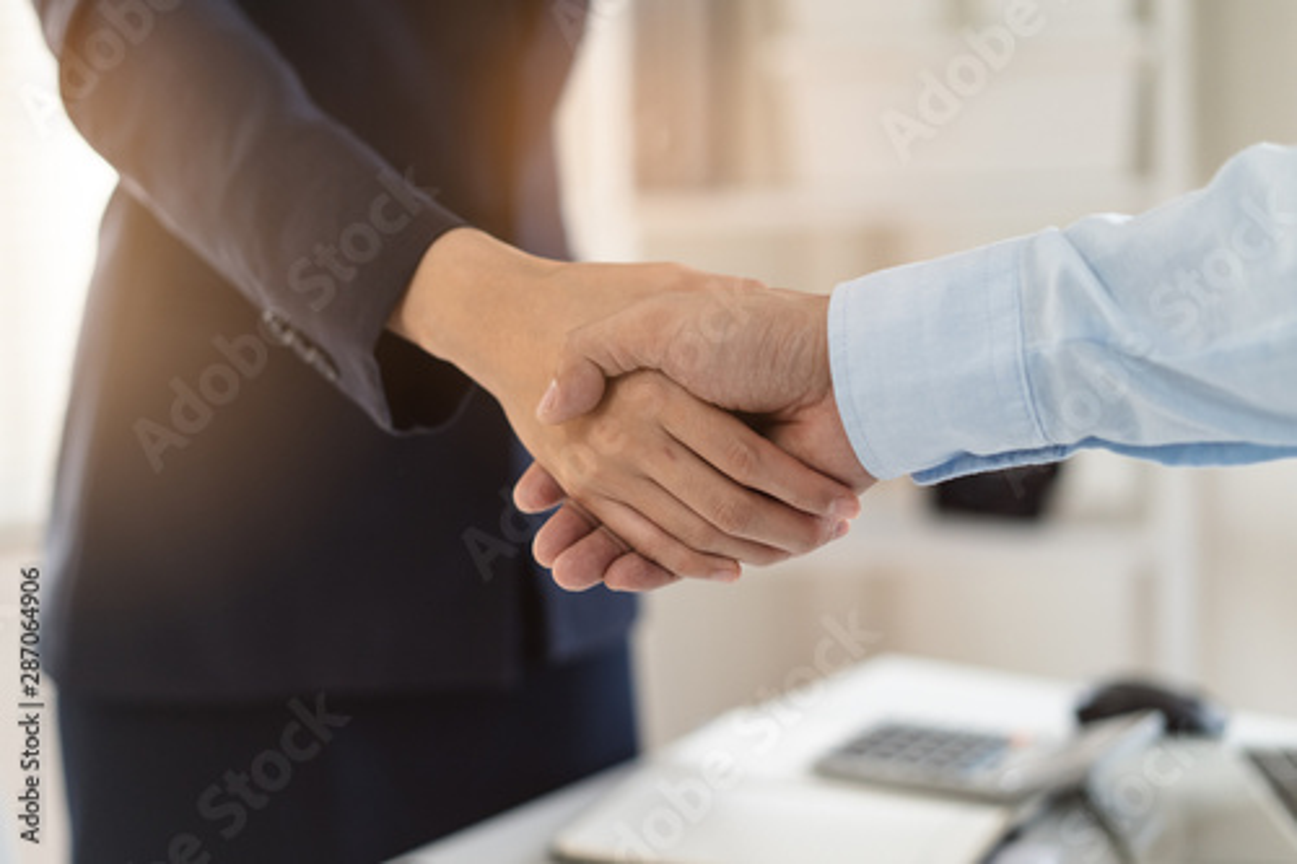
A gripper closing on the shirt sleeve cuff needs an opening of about 105 mm.
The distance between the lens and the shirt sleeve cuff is 1043 mm.
